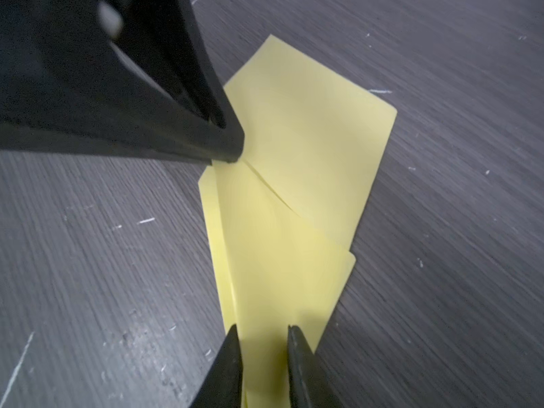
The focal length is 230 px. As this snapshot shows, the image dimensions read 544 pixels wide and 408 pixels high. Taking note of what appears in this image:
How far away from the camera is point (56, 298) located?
0.395 feet

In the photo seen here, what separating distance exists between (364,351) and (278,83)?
16.4cm

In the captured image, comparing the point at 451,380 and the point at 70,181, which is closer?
the point at 451,380

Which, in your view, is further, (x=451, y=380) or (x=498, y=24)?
(x=498, y=24)

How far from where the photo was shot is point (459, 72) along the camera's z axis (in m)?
0.166

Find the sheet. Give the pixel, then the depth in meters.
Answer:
[289, 247], 0.122 meters

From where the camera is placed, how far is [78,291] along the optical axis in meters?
0.121

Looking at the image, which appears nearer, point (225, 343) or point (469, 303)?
point (225, 343)

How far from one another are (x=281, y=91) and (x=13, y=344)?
8.07 inches

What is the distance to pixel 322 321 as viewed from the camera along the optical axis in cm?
11.0

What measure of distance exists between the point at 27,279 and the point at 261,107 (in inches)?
6.67

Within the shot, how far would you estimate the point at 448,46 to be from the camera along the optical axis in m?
0.176

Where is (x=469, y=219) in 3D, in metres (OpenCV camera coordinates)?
(0.107, 0.008, 0.126)

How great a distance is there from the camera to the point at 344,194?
0.134 m

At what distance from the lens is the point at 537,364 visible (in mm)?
101

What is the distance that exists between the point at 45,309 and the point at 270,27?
24.0 centimetres

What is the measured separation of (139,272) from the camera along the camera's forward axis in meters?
0.124

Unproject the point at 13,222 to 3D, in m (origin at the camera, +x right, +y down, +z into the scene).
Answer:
(-0.161, 0.010, 0.139)
